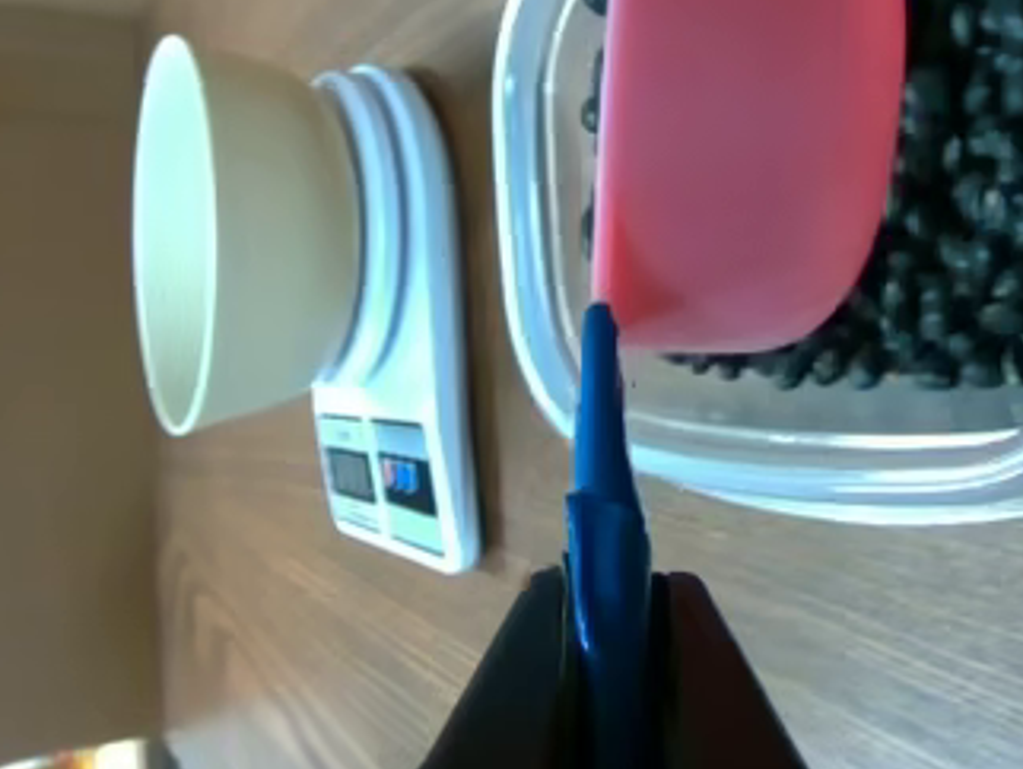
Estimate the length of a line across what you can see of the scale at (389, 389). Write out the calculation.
Physical span ~ 21.3 cm
Opposite edges: (369, 67), (401, 555)
Span in pixels = sqrt((401 - 369)**2 + (555 - 67)**2) = 489 px
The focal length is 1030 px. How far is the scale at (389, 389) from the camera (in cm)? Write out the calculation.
Distance from the camera = focal length * physical span / span in pixels = 1030 * 21.3 / 489 = 44.9 cm
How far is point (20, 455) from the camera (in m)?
1.039
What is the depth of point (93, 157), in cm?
109.5
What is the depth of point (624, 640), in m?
0.078
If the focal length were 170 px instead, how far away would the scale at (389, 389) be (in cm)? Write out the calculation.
Distance from the camera = focal length * physical span / span in pixels = 170 * 21.3 / 489 = 7.4 cm
